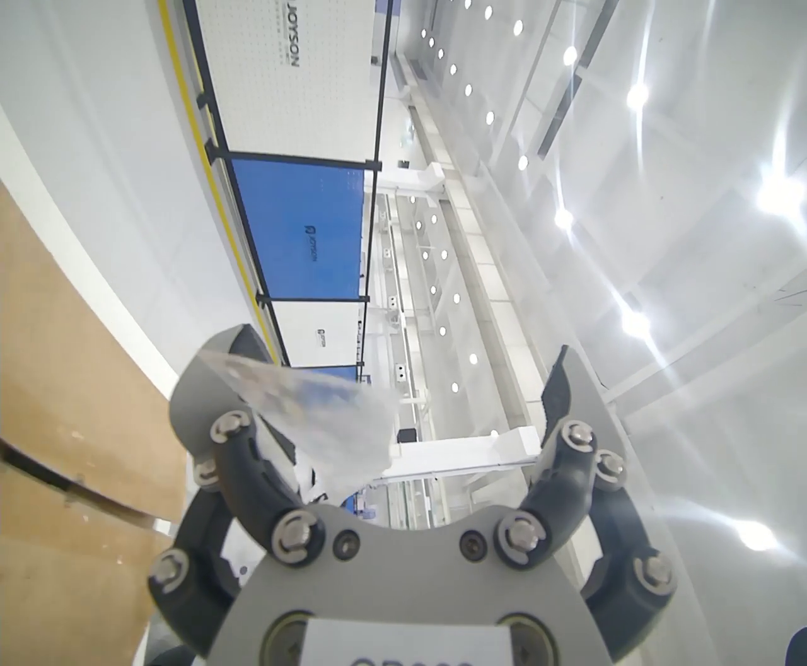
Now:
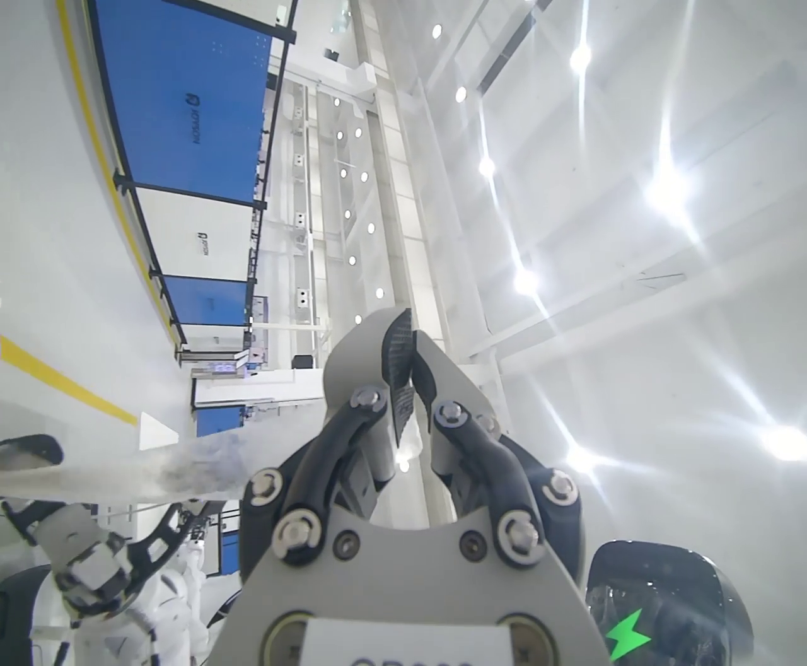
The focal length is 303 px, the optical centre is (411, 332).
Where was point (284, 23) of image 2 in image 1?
[371, 157]
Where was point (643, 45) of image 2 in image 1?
[698, 64]
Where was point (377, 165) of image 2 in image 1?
[454, 242]
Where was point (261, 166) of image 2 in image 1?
[361, 265]
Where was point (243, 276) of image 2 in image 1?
[353, 361]
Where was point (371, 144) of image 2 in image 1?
[446, 226]
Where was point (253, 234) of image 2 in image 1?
[360, 323]
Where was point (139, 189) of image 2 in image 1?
[273, 302]
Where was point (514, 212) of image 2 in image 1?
[605, 254]
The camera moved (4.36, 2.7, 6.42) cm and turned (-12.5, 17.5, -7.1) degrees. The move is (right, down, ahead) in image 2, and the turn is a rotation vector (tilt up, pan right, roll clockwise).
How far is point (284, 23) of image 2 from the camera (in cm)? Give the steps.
Same point in image 1: (371, 157)
Lens distortion: too large to triangulate
Depth by eye ≈ 159.2 cm
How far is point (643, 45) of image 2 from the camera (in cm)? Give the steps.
Same point in image 1: (698, 64)
Lens distortion: too large to triangulate
Depth by eye ≈ 507.6 cm
